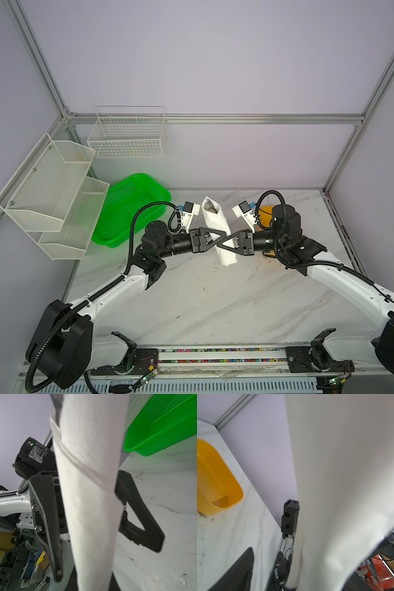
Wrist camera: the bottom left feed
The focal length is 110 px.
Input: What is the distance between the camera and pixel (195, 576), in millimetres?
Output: approximately 257 millimetres
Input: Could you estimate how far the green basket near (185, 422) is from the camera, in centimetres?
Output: approximately 35.2 centimetres
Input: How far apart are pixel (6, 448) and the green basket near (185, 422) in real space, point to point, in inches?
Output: approximately 28.9 inches
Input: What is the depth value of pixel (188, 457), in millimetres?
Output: approximately 380 millimetres
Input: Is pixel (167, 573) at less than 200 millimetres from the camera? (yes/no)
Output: no
